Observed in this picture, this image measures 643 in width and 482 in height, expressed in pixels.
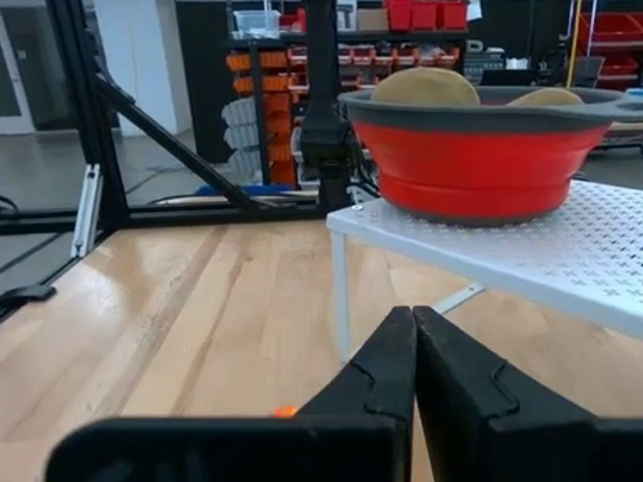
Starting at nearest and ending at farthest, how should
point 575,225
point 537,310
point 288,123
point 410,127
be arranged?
point 410,127 < point 575,225 < point 537,310 < point 288,123

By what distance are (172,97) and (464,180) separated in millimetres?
5532

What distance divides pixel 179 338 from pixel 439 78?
339 millimetres

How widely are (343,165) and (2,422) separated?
0.542 meters

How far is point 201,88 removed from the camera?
15.511ft

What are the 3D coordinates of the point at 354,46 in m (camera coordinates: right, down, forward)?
(0.173, -1.004, 2.342)

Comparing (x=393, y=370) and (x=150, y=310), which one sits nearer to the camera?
(x=393, y=370)

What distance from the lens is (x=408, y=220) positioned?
318mm

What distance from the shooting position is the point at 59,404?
375 mm

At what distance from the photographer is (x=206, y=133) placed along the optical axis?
4879mm

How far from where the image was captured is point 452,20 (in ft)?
7.299

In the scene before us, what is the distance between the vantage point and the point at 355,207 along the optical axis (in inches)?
13.93

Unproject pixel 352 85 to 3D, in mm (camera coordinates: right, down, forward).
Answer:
(171, -823, 2406)

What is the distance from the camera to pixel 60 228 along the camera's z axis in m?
0.777

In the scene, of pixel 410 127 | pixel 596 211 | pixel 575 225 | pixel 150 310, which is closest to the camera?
pixel 410 127

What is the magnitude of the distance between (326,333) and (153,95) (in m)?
5.466

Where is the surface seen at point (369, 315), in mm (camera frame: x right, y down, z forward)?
(51, 77, 466)

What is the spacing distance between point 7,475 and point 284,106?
8.681ft

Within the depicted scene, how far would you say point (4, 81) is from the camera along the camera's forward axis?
17.144ft

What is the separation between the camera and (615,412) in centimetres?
30.9

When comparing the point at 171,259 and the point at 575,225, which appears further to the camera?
the point at 171,259

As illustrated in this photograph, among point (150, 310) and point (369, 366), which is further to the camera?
point (150, 310)

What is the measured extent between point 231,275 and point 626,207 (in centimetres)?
43.8
